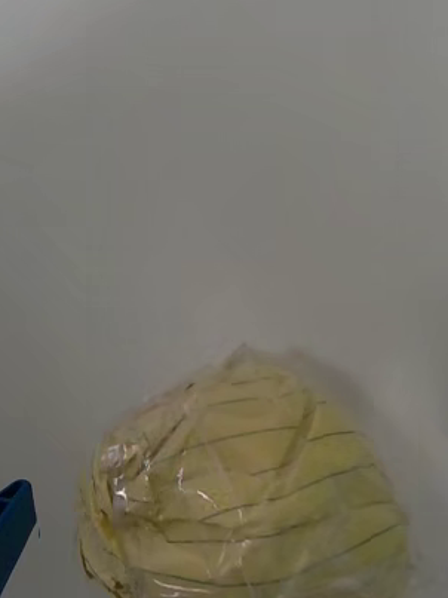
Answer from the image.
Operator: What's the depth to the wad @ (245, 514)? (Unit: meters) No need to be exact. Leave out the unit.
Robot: 0.10
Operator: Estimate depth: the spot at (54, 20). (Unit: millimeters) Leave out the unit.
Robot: 187
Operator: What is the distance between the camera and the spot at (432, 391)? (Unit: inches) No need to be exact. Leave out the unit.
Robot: 6
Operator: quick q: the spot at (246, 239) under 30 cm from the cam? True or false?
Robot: True.
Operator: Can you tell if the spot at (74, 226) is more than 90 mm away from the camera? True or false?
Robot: True.
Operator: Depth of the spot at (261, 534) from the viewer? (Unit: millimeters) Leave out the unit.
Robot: 98
